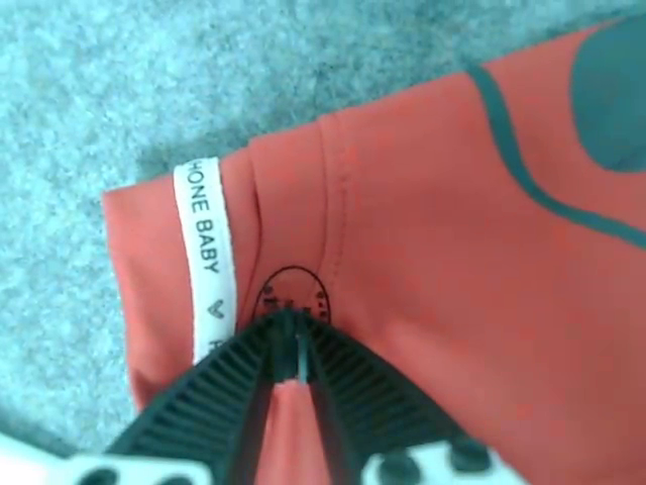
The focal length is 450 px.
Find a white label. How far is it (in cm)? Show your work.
Location: (196, 179)
Endpoints: (188, 262), (232, 257)
Size in pixels = sqrt((232 - 188)^2 + (262 - 257)^2) = 44 px
Physical size ≈ 1.1 cm
Depth = focal length * physical size / size in pixels = 450 * 1.1 / 44 = 11.3 cm
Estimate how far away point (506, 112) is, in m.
0.107
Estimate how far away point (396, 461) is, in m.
0.074
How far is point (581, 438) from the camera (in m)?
0.122
